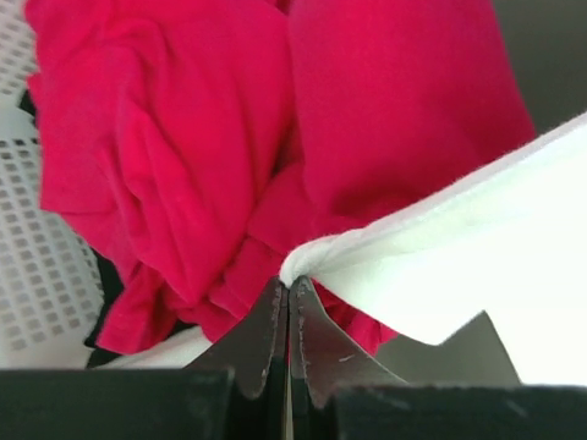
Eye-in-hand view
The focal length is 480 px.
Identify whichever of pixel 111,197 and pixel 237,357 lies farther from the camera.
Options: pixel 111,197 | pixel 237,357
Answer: pixel 111,197
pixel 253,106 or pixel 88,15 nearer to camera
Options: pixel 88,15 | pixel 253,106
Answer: pixel 253,106
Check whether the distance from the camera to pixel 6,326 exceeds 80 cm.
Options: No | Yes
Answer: No
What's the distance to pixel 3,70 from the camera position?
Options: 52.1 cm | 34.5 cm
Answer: 34.5 cm
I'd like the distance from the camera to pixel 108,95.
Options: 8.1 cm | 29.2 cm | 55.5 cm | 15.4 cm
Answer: 29.2 cm
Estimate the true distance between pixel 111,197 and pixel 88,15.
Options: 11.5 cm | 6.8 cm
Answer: 11.5 cm
